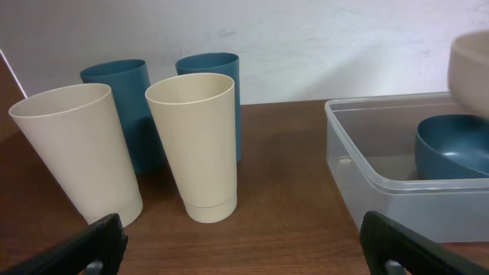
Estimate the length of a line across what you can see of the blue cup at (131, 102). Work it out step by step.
Real span ≈ 17.1 cm
Opposite edges: (108, 62), (164, 158)
Span in pixels = √((164 - 108)² + (158 - 62)²) = 111 px
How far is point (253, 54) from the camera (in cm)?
56.7
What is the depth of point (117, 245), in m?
0.09
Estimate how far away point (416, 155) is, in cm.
31.7
